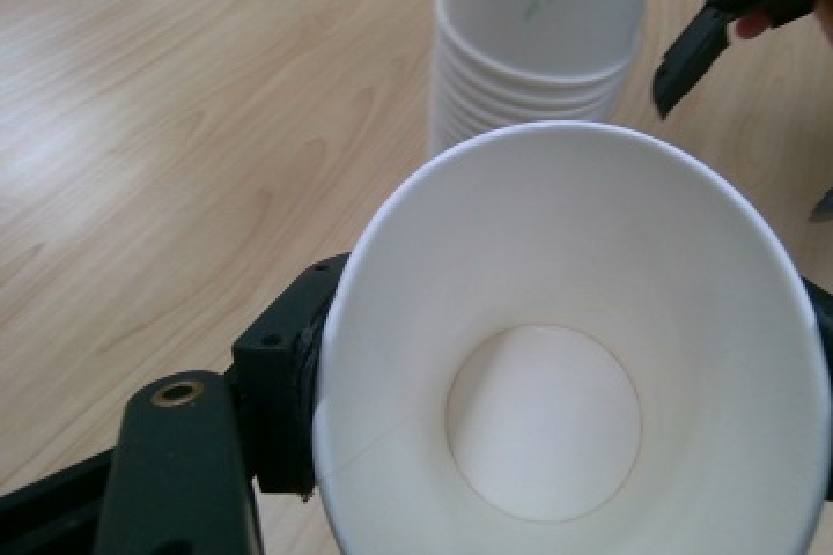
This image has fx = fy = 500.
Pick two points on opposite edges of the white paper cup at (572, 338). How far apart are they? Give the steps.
True size ~ 7.1 cm
Endpoints: (325, 338), (817, 338)
Size in the image = 817 - 325 = 492 px
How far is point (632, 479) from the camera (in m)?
0.11
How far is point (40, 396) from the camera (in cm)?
18.5
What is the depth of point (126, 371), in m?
0.19
